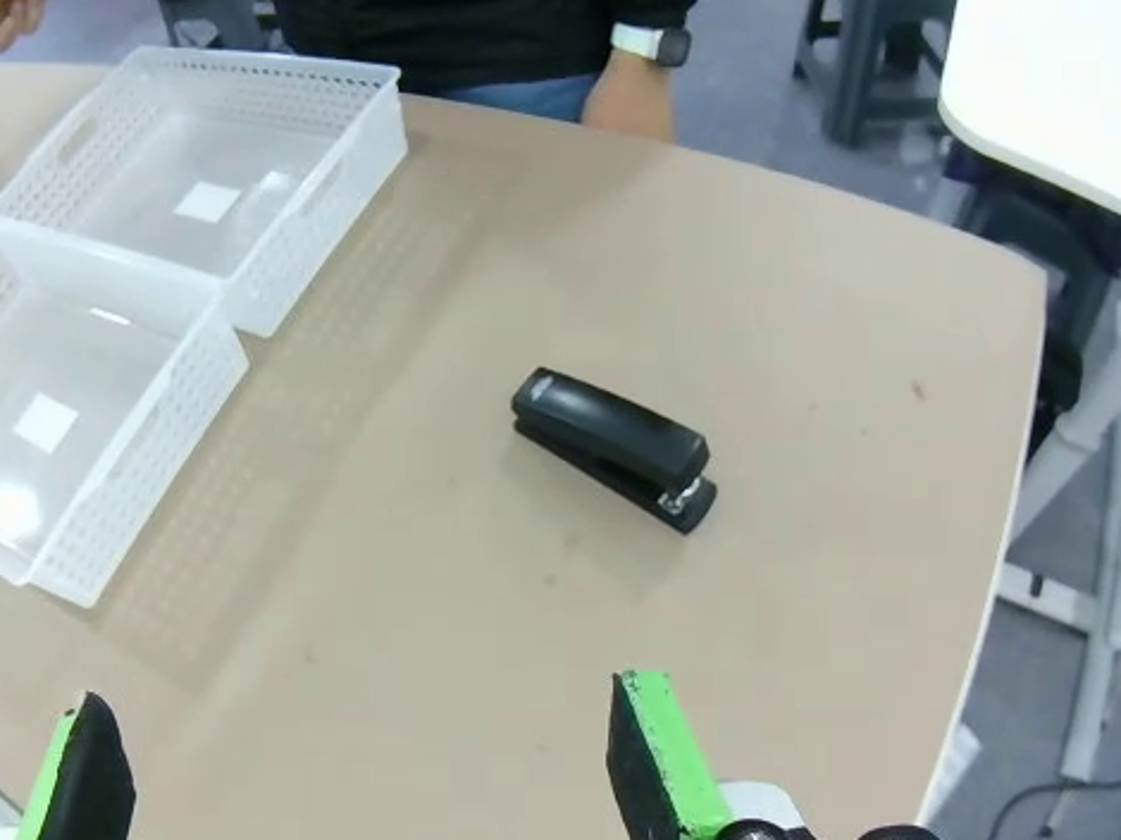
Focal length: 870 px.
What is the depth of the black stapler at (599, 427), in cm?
46.2
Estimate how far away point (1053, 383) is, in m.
1.15
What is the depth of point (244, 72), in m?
0.63
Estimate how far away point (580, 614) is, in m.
0.44
